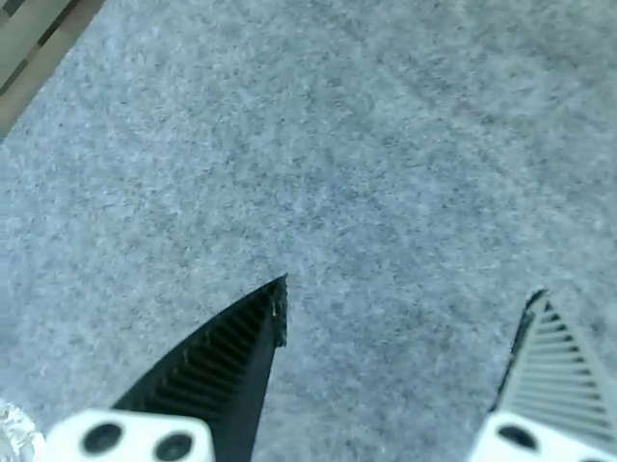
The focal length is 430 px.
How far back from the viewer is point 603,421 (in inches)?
2.98

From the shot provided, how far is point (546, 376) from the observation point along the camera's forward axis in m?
0.09

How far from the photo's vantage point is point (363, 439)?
146 millimetres

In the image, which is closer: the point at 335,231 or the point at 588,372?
the point at 588,372

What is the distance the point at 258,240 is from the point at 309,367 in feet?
0.16

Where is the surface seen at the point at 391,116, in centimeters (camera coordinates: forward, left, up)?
(15.4, -3.0, 4.1)

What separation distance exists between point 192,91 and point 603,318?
16.4 cm

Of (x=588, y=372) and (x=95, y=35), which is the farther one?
(x=95, y=35)

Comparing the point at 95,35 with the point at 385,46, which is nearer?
the point at 385,46

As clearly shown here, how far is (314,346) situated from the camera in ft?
0.50

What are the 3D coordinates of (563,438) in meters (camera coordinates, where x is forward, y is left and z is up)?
(0.070, -0.041, -0.033)

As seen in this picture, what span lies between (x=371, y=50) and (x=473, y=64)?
1.41 inches

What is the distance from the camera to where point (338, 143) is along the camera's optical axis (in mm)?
158

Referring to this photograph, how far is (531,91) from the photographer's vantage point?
0.14 metres

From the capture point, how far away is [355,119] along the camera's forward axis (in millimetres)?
158

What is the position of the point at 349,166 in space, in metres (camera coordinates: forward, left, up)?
(0.157, -0.015, 0.023)

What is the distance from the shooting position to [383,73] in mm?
156

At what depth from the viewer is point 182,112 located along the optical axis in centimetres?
17.5

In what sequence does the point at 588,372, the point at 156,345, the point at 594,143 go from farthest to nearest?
1. the point at 156,345
2. the point at 594,143
3. the point at 588,372

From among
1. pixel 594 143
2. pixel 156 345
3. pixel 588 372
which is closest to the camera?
pixel 588 372

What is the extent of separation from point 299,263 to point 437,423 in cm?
7.0

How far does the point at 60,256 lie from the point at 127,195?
39 millimetres
